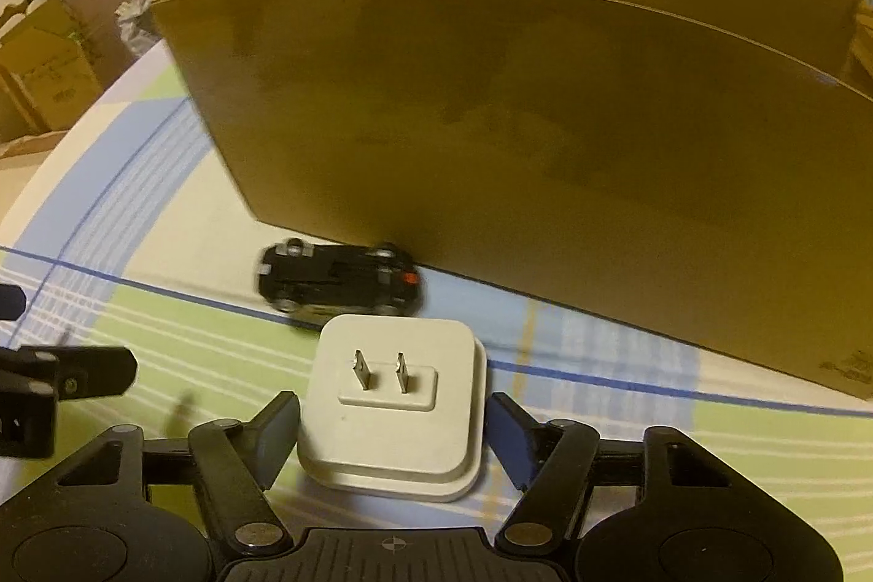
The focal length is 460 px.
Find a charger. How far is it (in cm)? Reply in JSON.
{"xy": [394, 408], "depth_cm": 12.7}
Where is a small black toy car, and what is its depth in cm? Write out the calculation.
Pixel: (339, 280)
Opposite edges: (258, 273), (420, 283)
Span in pixels = √((420 − 258)² + (283 − 273)²) = 162 px
Real span ≈ 6.5 cm
Depth = focal length × real span / span in pixels = 460 × 6.5 / 162 = 18.5 cm
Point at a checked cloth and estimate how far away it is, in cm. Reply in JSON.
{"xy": [732, 428], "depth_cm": 13.9}
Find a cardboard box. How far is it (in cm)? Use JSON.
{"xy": [548, 112], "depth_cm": 10.7}
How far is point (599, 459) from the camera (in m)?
0.08
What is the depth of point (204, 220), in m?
0.24
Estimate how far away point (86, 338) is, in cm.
20.4
